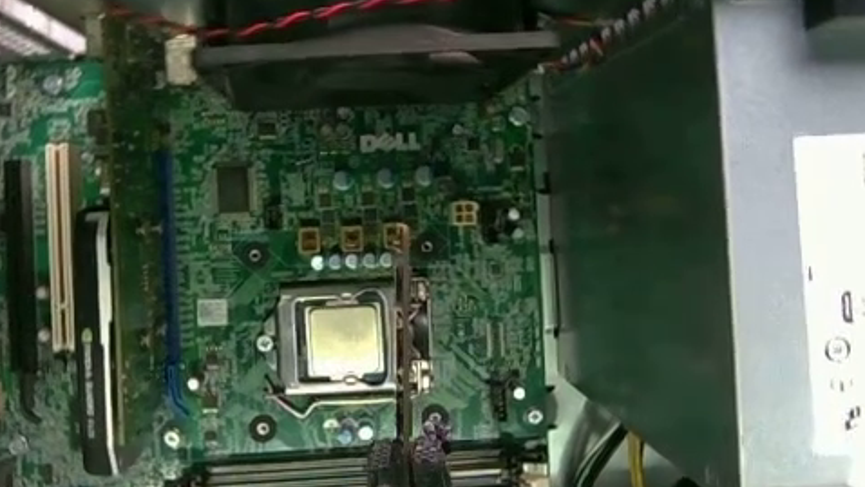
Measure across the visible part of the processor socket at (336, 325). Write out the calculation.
True span ≈ 4.8 cm
Edge pixels: (336, 283), (336, 395)
Span in the image = 395 - 283 = 112 px
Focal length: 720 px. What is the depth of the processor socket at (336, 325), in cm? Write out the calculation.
Distance = focal length × true span / span in the image = 720 × 4.8 / 112 = 30.9 cm
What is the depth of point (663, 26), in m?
0.204
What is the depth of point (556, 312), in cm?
32.2
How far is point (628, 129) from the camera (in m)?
0.234
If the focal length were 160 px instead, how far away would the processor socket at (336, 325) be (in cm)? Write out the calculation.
Distance = focal length × true span / span in the image = 160 × 4.8 / 112 = 6.9 cm
